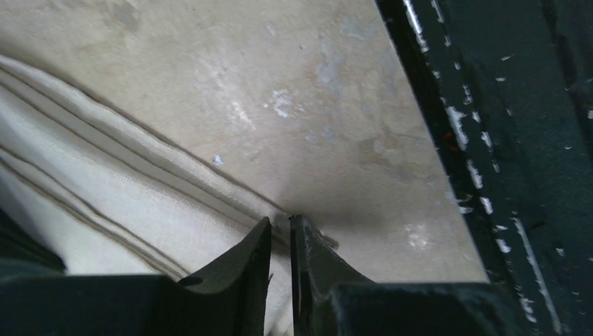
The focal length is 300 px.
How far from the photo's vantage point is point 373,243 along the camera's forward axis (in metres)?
0.147

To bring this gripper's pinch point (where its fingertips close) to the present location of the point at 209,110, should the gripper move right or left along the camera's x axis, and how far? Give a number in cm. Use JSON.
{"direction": "left", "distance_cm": 3.7}

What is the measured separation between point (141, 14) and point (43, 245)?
15.5cm

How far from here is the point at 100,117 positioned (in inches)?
6.35

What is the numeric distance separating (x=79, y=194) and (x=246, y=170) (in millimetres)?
103

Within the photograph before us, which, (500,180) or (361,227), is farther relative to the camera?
(361,227)

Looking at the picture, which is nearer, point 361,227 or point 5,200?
point 361,227

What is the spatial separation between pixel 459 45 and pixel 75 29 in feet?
0.581

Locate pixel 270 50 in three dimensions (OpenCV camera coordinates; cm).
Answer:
(-1.3, -5.3, 13.0)

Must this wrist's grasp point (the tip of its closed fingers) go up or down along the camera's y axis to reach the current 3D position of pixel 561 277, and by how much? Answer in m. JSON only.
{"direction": "down", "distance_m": 0.021}

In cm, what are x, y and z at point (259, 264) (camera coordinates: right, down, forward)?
(-1.2, 2.8, 9.0)

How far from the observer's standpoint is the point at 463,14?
106 mm

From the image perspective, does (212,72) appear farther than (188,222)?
No

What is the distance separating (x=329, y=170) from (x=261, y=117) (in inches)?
1.59

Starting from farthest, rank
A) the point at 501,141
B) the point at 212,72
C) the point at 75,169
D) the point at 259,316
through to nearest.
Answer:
the point at 75,169 > the point at 212,72 > the point at 501,141 > the point at 259,316

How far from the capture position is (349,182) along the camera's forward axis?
0.460 feet

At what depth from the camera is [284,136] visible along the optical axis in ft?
0.462

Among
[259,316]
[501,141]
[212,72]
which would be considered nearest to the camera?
[259,316]

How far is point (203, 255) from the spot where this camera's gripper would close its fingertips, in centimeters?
5.7

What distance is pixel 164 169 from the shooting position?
0.528 feet

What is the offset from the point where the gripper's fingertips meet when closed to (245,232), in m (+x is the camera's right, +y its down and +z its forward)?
(-0.022, 0.008, 0.012)

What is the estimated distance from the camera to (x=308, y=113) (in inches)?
5.31

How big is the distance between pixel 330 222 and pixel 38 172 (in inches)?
6.67

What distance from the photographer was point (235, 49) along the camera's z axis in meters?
0.134

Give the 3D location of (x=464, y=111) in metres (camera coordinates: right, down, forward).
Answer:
(0.065, -0.023, 0.118)

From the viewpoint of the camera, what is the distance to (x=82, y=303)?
3.3 cm

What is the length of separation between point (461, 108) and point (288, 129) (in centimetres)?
7.2
